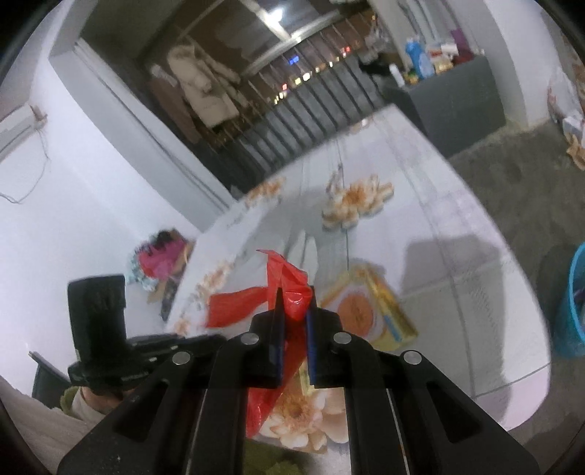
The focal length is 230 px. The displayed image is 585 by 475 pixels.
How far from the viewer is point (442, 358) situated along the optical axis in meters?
0.125

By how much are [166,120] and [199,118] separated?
1.025ft

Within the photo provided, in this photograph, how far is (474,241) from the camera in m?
0.166

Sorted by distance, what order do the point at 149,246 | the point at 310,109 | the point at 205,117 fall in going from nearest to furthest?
the point at 149,246
the point at 205,117
the point at 310,109

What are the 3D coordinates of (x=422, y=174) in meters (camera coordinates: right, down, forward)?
(0.169, -0.092, 0.269)

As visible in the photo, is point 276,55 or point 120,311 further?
point 276,55

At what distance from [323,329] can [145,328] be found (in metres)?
1.744

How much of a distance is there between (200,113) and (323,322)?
6.701ft

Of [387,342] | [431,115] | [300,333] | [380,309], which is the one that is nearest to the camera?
[300,333]

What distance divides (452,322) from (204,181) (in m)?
1.617

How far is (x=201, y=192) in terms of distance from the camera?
150.5 cm

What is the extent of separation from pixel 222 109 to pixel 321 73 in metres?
1.052

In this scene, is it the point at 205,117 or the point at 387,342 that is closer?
the point at 387,342

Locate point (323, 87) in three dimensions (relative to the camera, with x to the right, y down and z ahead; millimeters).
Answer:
(238, -1557, 1911)

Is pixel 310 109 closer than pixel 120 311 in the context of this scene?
No

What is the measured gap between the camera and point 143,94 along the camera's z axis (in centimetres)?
133.4

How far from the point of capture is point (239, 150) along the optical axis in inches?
98.68

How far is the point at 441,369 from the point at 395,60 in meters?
1.657

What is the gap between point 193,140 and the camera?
170.4cm

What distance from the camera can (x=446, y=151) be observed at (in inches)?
33.53

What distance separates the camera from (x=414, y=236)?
220 mm

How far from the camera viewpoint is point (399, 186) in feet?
0.936

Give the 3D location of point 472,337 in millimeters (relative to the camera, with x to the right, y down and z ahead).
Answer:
(127, 71, 118)
